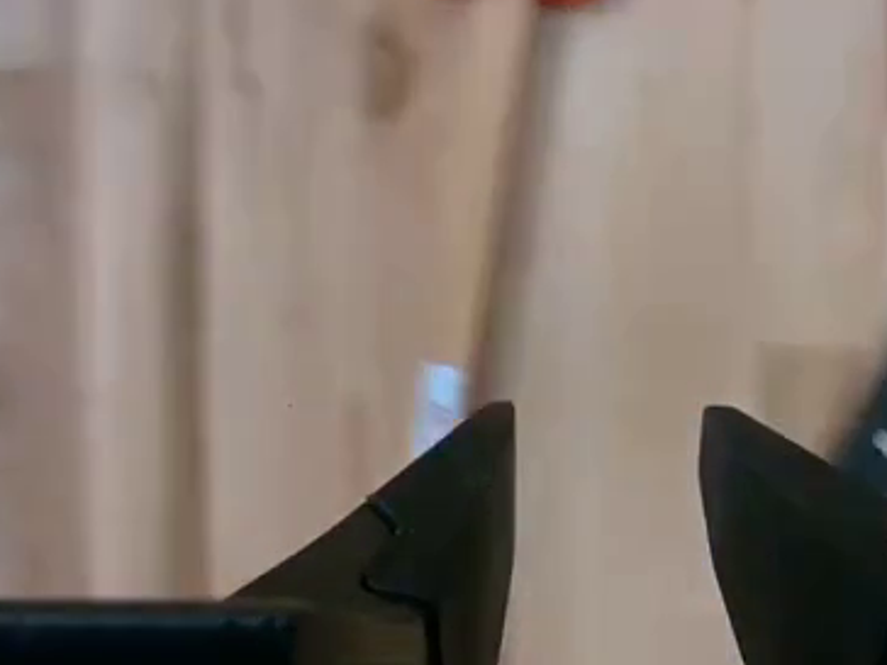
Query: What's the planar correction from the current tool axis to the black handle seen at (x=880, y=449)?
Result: Right: 8.8 centimetres; down: 5.7 centimetres
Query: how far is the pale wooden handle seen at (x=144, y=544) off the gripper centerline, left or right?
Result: Left: 14.7 centimetres
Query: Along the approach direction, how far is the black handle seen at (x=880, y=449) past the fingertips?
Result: Approx. 10.4 centimetres
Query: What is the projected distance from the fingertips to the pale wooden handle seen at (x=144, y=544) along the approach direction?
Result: Approx. 13.3 centimetres
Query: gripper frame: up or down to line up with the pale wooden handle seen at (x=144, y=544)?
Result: Down
